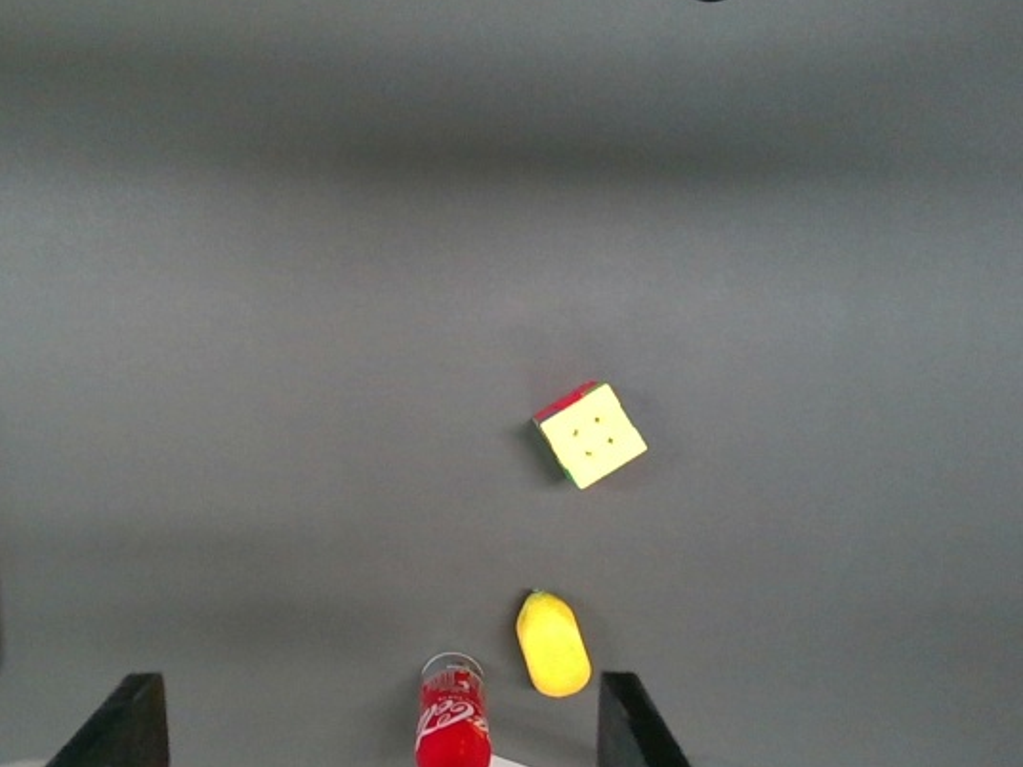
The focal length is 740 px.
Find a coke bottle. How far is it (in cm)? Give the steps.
Position in the image: (453, 729)
Edge pixels: (417, 750), (489, 750)
Span in pixels = 489 - 417 = 72 px
Real span: about 4.9 cm
Distance = focal length * real span / span in pixels = 740 * 4.9 / 72 = 50.4 cm
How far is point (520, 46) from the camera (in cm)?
55.3
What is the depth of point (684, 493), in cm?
58.6
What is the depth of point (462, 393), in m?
0.579
